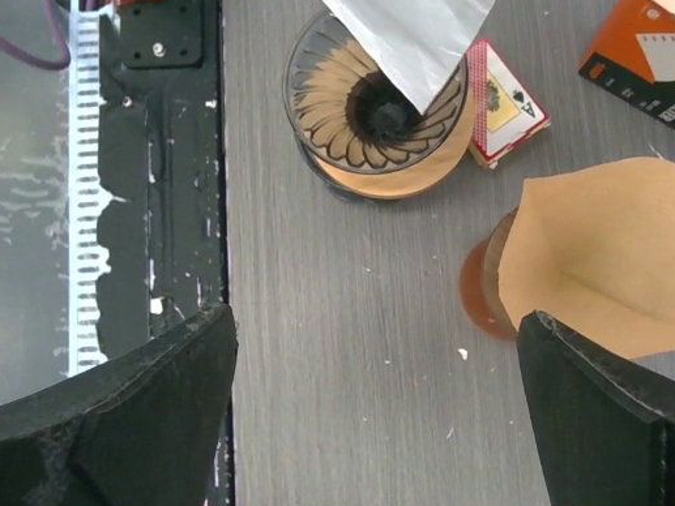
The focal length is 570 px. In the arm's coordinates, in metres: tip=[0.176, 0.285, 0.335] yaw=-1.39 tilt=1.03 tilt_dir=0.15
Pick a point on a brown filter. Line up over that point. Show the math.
Brown filter: pixel (627, 260)
Spot straight below the gripper: (367, 335)
Offset right in the picture ≈ 0.139 m
Offset up in the picture ≈ 0.038 m
Picture right, in the arm's axes = (cos(yaw), sin(yaw)) = (cos(-1.39), sin(-1.39)) = (0.180, -0.984)
Picture up, in the arm's axes = (-sin(yaw), cos(yaw)) = (0.984, 0.180)
Move = offset right * picture right + offset up * picture up = 0.139 * (0.180, -0.984) + 0.038 * (0.984, 0.180) = (0.062, -0.130) m
New position = tip + move = (0.176, 0.285) + (0.062, -0.130) = (0.238, 0.155) m
Distance to move = sqrt(0.062^2 + (-0.130)^2) = 0.144 m
Lined up before the move (within 0.02 m)? 0.144 >= 0.02, so no
